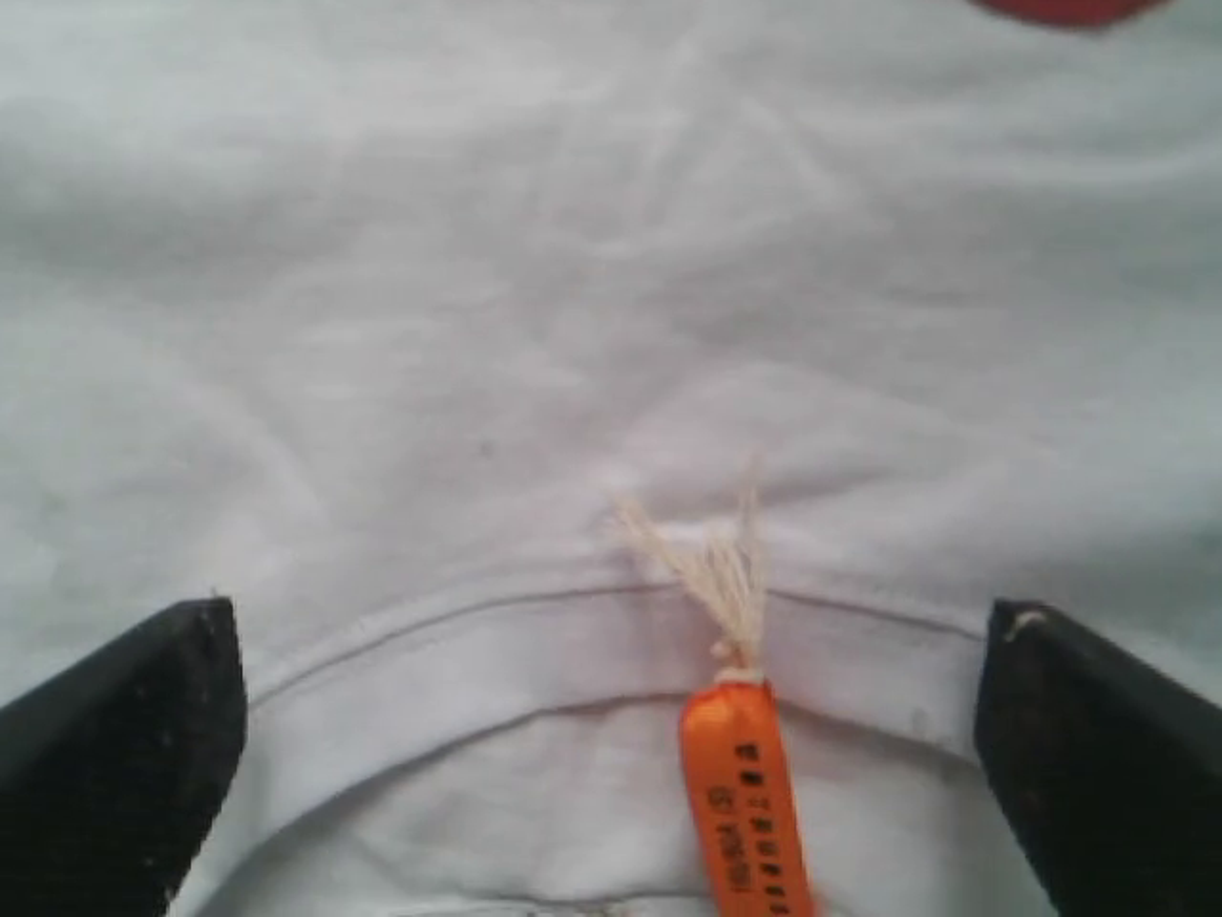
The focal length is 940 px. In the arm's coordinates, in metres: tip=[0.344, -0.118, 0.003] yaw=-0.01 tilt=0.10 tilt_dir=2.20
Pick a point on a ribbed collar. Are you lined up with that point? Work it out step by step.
Ribbed collar: at (476, 661)
Going straight down, the gripper lands at: (626, 593)
Error right in the picture ≈ -0.023 m
Error up in the picture ≈ -0.012 m
Picture right, in the arm's axes = (cos(yaw), sin(yaw)) = (cos(-0.01), sin(-0.01)) = (1.000, -0.010)
Picture up, in the arm's axes = (-sin(yaw), cos(yaw)) = (0.010, 1.000)
Move = error right × picture right + error up × picture up = -0.023 × (1.000, -0.010) + (-0.012) × (0.010, 1.000) = (-0.023, -0.012) m
New position = tip + move = (0.344, -0.118) + (-0.023, -0.012) = (0.321, -0.130) m
Length of the move = √((-0.023)² + (-0.012)²) = 0.026 m
Lined up (within 0.02 m)? 0.026 ≥ 0.02, so no
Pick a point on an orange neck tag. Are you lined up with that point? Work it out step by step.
Orange neck tag: at (741, 803)
Going straight down, the gripper lands at: (626, 593)
Error right in the picture ≈ 0.015 m
Error up in the picture ≈ -0.018 m
Picture right, in the arm's axes = (cos(yaw), sin(yaw)) = (cos(-0.01), sin(-0.01)) = (1.000, -0.010)
Picture up, in the arm's axes = (-sin(yaw), cos(yaw)) = (0.010, 1.000)
Move = error right × picture right + error up × picture up = 0.015 × (1.000, -0.010) + (-0.018) × (0.010, 1.000) = (0.015, -0.018) m
New position = tip + move = (0.344, -0.118) + (0.015, -0.018) = (0.359, -0.136) m
Length of the move = √(0.015² + (-0.018)²) = 0.023 m
Lined up (within 0.02 m)? 0.023 ≥ 0.02, so no
